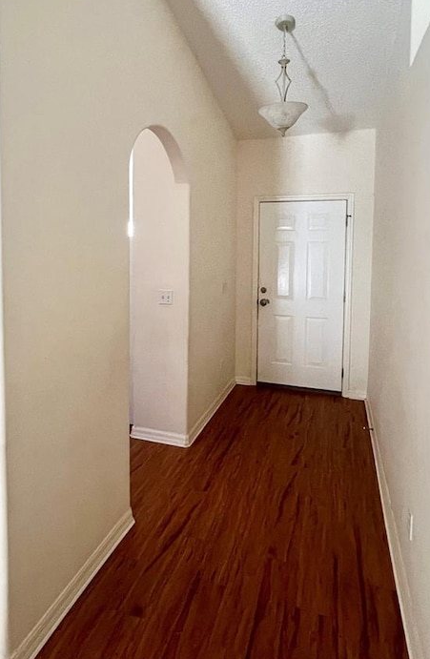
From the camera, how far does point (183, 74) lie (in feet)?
8.04

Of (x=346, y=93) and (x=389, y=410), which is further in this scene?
(x=346, y=93)

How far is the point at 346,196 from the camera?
383 cm

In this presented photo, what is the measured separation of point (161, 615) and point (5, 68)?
2.02 metres

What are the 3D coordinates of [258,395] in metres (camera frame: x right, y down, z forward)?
(0.41, 0.62, 4.12)

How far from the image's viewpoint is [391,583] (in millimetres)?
1930

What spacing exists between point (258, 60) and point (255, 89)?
0.36 metres

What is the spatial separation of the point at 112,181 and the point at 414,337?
1453 mm

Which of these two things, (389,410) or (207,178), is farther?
(207,178)

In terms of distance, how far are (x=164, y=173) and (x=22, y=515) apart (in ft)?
7.27

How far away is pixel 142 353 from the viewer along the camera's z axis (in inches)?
121

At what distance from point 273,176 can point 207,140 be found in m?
1.14

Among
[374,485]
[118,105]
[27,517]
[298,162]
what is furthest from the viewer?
[298,162]

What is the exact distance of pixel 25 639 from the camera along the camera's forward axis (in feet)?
4.80

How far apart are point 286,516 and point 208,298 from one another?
1669mm

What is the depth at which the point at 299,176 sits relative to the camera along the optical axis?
3.91 metres

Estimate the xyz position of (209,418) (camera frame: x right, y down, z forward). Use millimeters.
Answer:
(-62, 723, 3520)

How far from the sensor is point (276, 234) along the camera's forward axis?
4083 mm

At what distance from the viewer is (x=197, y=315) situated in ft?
10.2

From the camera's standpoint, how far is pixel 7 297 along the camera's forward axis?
1.21m

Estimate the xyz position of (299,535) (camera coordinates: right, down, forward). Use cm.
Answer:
(41, 101, 219)

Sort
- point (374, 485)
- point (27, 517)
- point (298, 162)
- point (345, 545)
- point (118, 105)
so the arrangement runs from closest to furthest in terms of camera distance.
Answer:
point (27, 517)
point (118, 105)
point (345, 545)
point (374, 485)
point (298, 162)

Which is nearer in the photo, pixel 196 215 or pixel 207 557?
pixel 207 557
